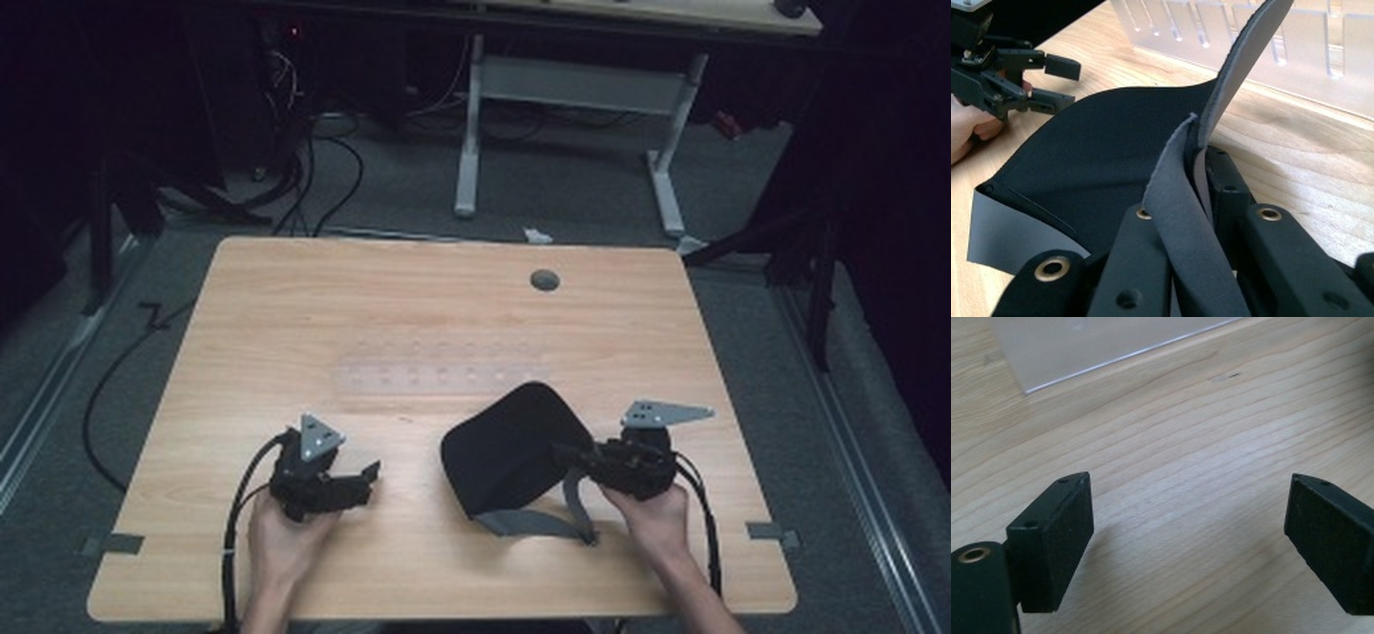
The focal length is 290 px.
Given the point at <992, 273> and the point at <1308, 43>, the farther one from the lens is the point at <992, 273>.
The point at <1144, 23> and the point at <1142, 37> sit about 1 in from each other.
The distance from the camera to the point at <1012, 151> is 12 in.
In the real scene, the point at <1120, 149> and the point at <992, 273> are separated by 5 in, point to point.
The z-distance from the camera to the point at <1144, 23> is 12 in.
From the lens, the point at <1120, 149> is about 8 in away.
